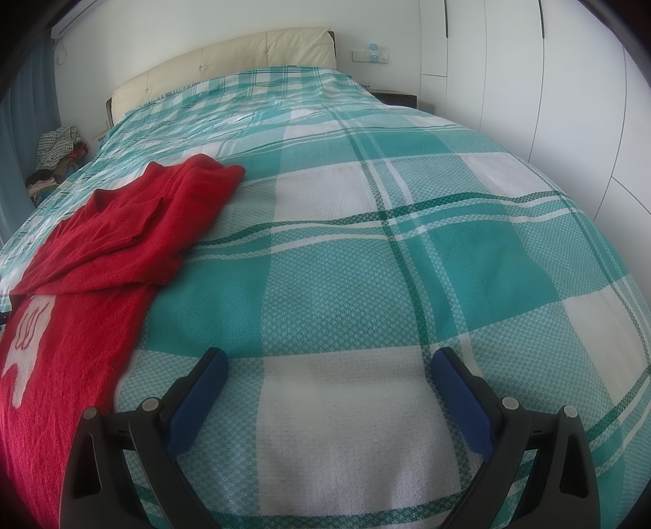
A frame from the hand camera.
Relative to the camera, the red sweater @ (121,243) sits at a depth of 15.7 centimetres.
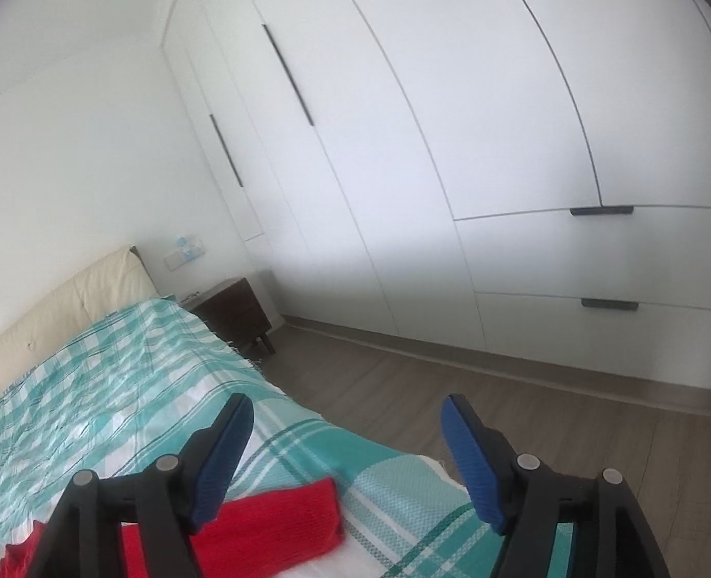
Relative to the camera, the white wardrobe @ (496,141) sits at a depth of 59.2 centimetres.
